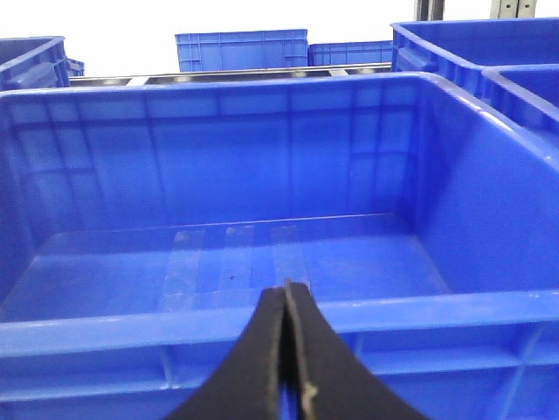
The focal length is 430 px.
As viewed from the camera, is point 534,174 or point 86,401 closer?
point 86,401

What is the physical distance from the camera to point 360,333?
14.4 centimetres

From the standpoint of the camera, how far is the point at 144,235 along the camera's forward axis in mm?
457

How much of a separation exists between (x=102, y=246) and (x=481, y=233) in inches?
14.04

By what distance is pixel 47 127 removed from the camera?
1.336ft

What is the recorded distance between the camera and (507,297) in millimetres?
146

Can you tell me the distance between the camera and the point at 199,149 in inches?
16.67

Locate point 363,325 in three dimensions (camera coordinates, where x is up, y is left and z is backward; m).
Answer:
(-0.040, -0.026, -0.140)

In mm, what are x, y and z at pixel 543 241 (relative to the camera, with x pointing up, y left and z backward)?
(-25, -157, -260)

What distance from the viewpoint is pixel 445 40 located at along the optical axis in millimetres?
654

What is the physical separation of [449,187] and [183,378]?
0.952 ft

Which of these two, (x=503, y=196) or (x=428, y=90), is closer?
(x=503, y=196)

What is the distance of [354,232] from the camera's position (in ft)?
1.46

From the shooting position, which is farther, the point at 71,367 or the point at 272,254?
the point at 272,254

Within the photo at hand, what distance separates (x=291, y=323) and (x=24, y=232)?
16.23 inches

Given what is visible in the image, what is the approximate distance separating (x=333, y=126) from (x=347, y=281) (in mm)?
149

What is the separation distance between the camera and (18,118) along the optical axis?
1.314ft

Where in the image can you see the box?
[488, 201]
